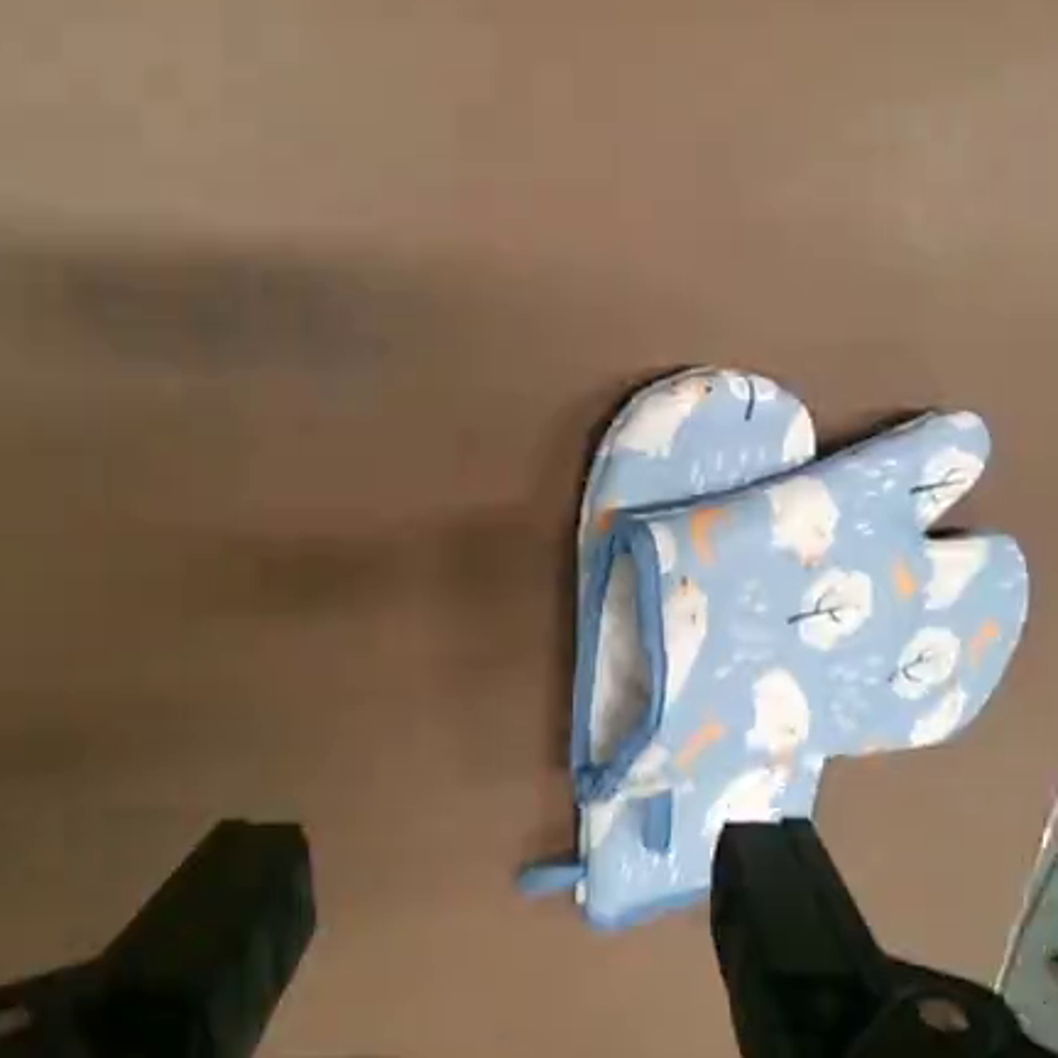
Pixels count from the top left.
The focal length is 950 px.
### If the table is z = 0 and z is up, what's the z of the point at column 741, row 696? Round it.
5 cm

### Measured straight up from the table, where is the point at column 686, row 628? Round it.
5 cm

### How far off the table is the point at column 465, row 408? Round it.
0 cm

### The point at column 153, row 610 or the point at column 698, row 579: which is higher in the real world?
The point at column 698, row 579

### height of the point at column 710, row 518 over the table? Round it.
4 cm

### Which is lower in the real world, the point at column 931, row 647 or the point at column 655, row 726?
The point at column 931, row 647

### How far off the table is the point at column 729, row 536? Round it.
4 cm

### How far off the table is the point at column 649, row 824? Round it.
2 cm

